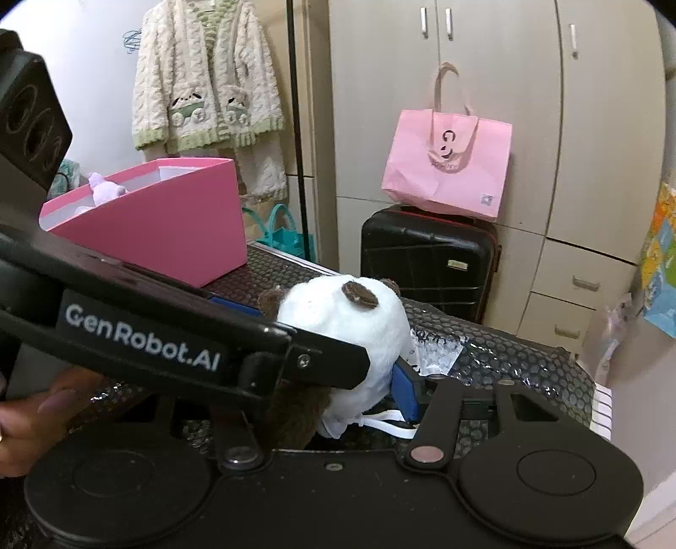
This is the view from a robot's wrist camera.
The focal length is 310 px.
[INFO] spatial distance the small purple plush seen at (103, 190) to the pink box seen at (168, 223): 16.9 cm
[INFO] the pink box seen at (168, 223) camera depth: 23.1 cm
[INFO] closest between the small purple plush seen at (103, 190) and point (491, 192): The small purple plush seen at (103, 190)
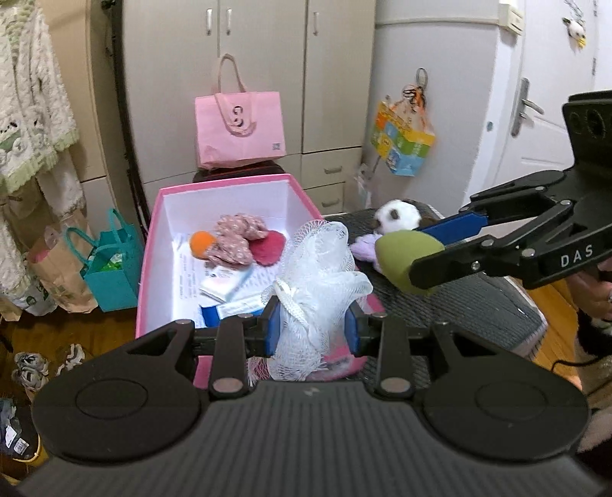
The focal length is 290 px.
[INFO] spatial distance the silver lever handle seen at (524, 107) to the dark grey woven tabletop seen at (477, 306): 82.3 cm
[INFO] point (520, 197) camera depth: 16.1 cm
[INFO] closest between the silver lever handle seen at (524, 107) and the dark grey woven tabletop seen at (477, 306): The dark grey woven tabletop
